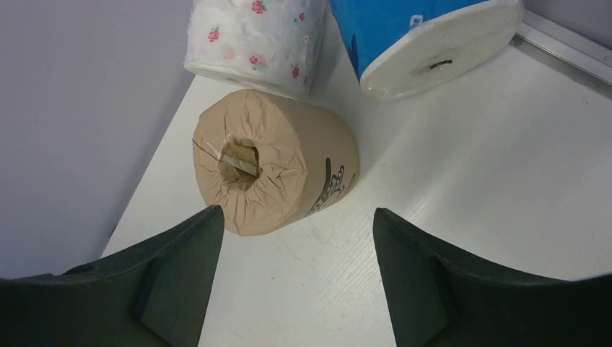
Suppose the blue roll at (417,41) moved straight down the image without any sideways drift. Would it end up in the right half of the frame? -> Yes
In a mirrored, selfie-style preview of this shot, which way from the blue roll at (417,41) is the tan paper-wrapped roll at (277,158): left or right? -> Right
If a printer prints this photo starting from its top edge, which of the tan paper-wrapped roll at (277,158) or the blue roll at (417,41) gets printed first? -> The blue roll
